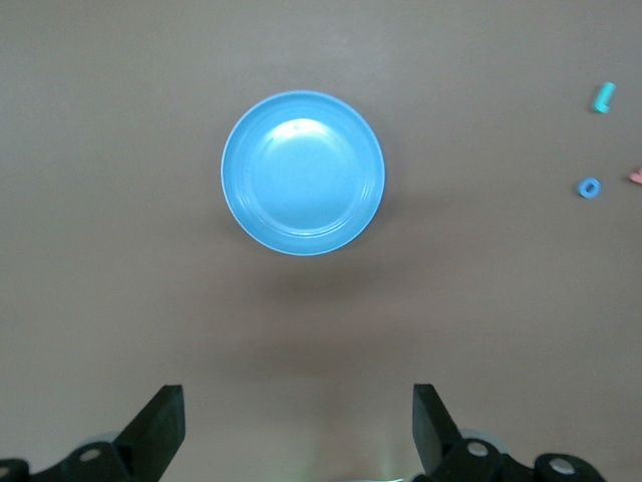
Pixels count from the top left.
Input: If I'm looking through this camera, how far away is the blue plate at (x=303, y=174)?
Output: 48.3 centimetres
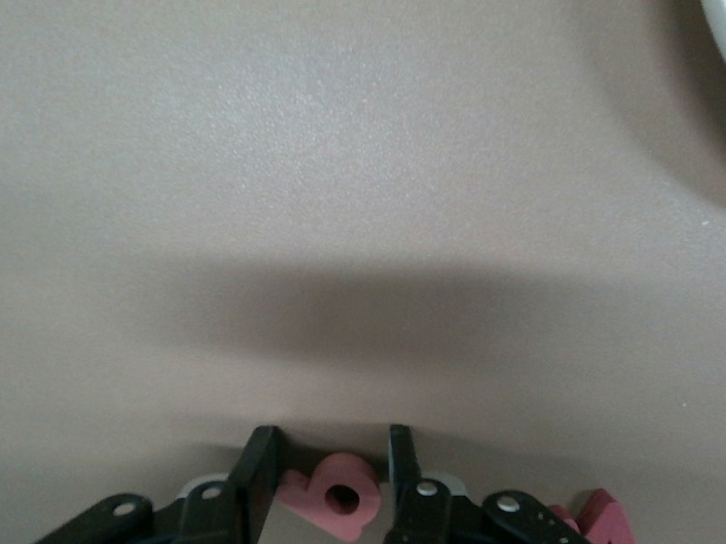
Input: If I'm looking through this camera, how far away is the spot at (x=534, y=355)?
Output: 15.3 centimetres
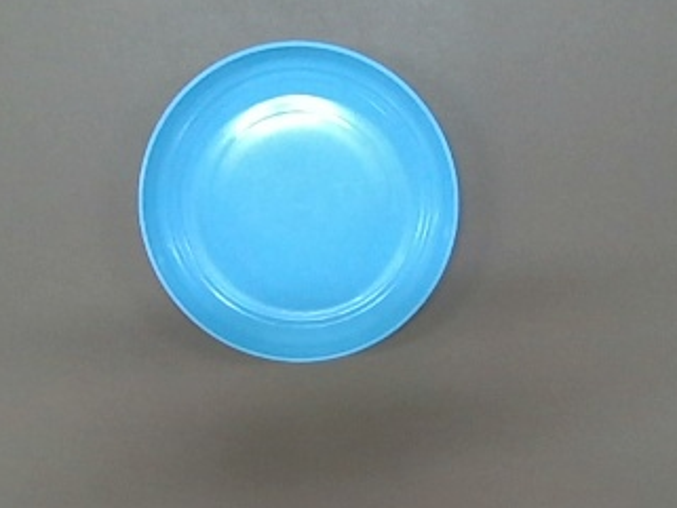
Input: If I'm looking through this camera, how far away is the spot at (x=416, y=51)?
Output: 51.8 centimetres
